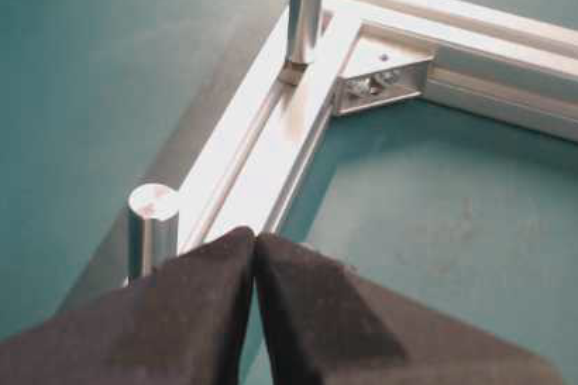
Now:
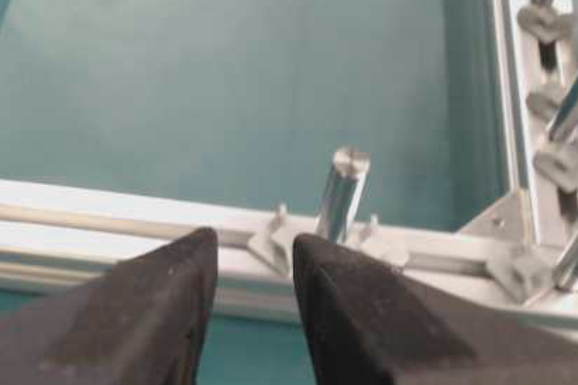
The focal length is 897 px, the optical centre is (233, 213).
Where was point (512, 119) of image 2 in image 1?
out of view
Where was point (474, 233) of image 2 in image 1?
out of view
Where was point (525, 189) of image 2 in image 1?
out of view
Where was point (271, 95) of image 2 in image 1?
out of view
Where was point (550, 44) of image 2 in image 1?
out of view
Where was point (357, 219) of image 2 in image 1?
out of view
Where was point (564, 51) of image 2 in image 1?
out of view
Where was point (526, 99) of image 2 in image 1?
out of view
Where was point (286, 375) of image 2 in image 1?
out of view
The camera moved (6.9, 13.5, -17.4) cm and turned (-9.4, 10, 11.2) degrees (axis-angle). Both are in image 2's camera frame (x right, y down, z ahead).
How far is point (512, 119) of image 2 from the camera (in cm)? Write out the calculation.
Match in image 1: out of view, so can't triangulate
Depth by eye ≈ 39.4 cm
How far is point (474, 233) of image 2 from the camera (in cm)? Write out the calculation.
Match in image 1: out of view, so can't triangulate
Depth by eye ≈ 34.9 cm
